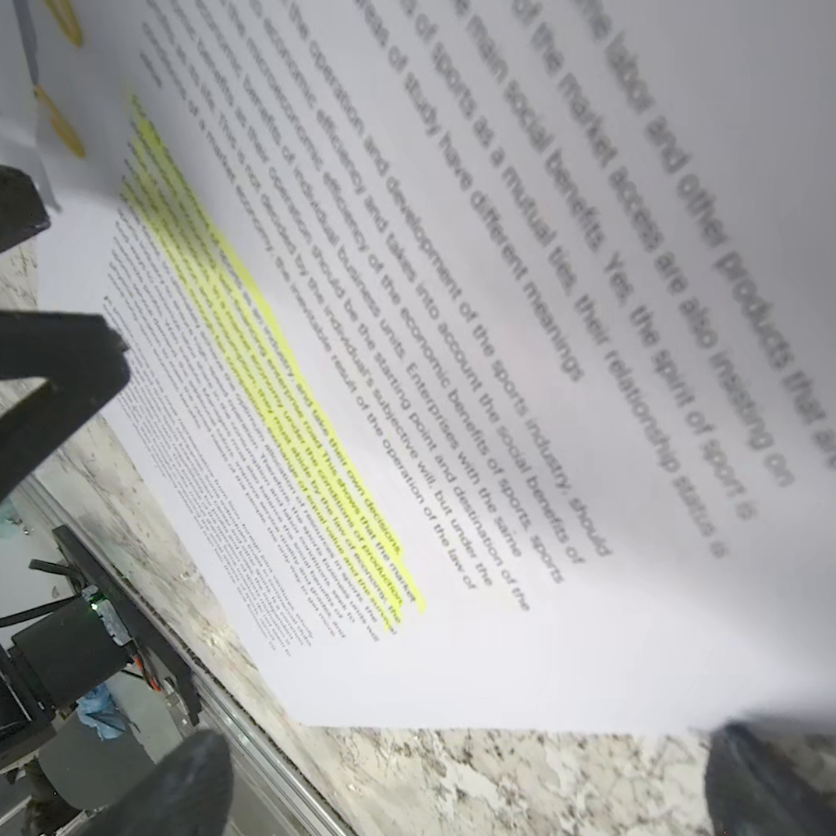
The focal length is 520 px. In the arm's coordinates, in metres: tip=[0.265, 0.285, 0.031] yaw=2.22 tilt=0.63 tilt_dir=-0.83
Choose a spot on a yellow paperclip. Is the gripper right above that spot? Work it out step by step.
Yellow paperclip: pixel (58, 122)
Going straight down, the gripper lands at: (540, 649)
Gap right in the picture ≈ -0.168 m
Gap up in the picture ≈ 0.096 m
Picture right, in the arm's axes = (cos(yaw), sin(yaw)) = (cos(2.22), sin(2.22)) = (-0.605, 0.797)
Picture up, in the arm's axes = (-sin(yaw), cos(yaw)) = (-0.797, -0.605)
Move = gap right × picture right + gap up × picture up = -0.168 × (-0.605, 0.797) + 0.096 × (-0.797, -0.605) = (0.025, -0.192) m
New position = tip + move = (0.265, 0.285) + (0.025, -0.192) = (0.290, 0.093) m
Length of the move = √(0.025² + (-0.192)²) = 0.194 m
Lined up (within 0.02 m)? 0.194 ≥ 0.02, so no
